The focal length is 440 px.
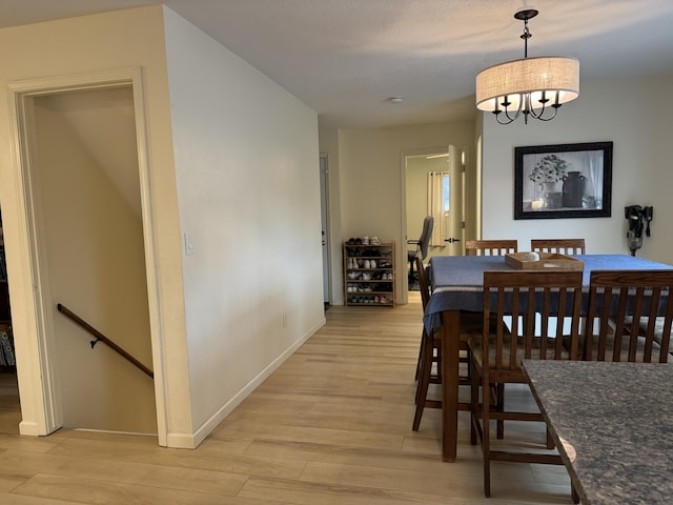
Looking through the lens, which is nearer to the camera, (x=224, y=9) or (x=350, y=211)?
(x=224, y=9)

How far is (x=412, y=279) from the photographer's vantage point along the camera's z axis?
7.36m

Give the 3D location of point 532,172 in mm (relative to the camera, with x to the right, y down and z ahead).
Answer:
(1850, -759, 4152)

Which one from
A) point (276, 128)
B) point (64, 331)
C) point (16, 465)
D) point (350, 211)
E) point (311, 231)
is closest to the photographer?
point (16, 465)

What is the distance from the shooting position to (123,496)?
2023mm

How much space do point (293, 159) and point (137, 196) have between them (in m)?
1.57

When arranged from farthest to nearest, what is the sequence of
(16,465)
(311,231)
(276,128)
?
(311,231) > (276,128) > (16,465)

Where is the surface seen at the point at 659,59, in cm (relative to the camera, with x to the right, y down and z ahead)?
(251, -150, 341)

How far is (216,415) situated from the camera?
8.79 ft

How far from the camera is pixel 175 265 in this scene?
7.73ft

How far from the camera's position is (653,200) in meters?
3.98

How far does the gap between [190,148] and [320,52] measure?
3.90 feet

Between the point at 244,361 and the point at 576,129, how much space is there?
11.7ft

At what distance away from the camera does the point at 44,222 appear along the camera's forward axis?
2.60 meters

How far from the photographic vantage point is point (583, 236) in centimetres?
412

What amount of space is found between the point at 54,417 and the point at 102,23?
227 cm

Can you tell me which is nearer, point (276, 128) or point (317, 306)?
point (276, 128)

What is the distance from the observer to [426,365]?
7.91 feet

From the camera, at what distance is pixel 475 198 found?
17.7 feet

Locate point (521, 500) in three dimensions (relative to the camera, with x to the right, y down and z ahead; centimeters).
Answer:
(80, 107, 191)

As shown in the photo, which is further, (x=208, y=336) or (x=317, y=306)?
(x=317, y=306)

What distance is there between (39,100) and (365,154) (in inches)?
156

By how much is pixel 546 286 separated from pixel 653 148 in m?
3.08
